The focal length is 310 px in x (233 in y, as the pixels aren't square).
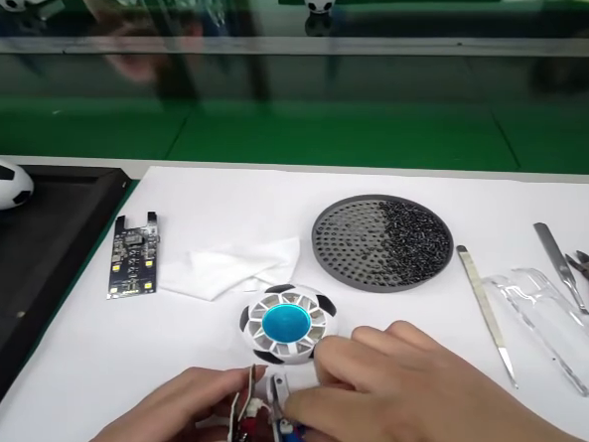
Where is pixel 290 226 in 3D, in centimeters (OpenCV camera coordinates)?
(-0.3, 0.7, 28.4)

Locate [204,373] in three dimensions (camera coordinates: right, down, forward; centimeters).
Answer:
(-5.1, 11.6, 17.5)

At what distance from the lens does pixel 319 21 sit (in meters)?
0.664

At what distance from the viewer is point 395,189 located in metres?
0.309

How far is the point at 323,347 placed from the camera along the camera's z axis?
6.36 inches

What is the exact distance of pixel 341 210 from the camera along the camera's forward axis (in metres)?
0.289

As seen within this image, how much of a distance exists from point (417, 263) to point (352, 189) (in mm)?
115

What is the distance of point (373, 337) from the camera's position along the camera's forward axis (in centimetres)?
17.0

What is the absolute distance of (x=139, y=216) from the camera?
299 millimetres

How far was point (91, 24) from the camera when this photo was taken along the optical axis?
1262 millimetres

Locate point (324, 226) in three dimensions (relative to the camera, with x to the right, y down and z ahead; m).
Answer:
(0.027, 0.007, 0.278)

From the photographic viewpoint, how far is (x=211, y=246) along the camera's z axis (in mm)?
274

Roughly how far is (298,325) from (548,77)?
5.551 ft

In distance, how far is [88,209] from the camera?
285 mm
